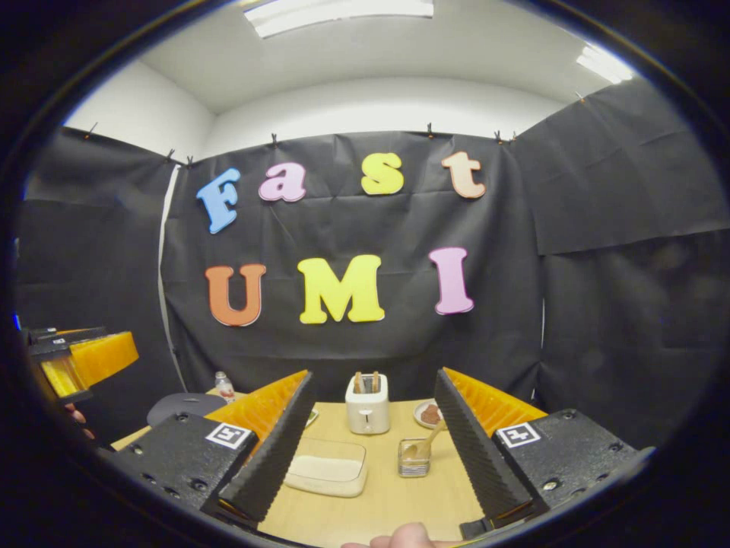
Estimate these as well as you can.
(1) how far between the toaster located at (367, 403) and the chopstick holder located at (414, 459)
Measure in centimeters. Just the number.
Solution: 23.5
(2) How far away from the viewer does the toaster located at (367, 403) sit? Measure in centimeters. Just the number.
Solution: 59.6
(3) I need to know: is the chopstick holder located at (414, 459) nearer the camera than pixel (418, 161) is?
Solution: yes
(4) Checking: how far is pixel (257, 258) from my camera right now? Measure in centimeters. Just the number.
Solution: 102.0
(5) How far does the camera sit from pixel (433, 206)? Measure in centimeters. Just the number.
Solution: 105.2
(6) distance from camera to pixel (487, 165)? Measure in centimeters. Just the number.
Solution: 108.3
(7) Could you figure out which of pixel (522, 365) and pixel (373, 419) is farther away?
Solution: pixel (522, 365)
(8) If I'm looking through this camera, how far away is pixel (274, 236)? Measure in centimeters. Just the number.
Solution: 104.0
